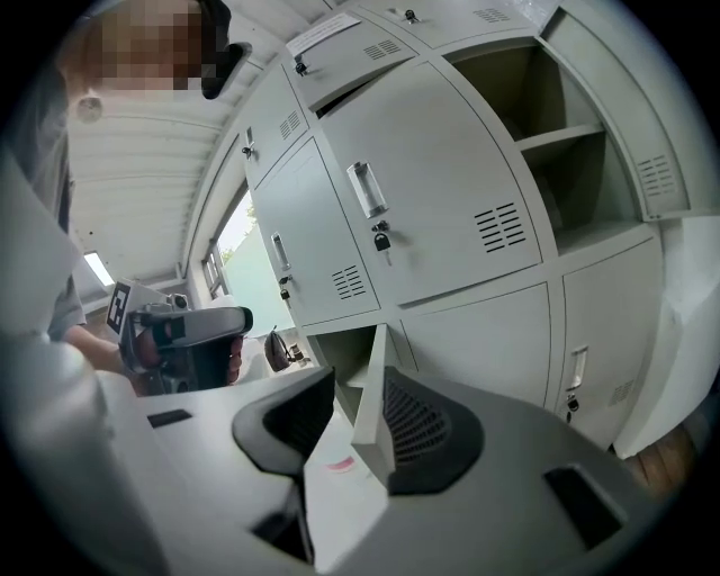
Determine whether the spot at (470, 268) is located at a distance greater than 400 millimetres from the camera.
No
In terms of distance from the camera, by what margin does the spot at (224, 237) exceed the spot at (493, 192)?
My estimate is 2050 millimetres.
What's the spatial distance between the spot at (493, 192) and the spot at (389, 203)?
165 millimetres or so.
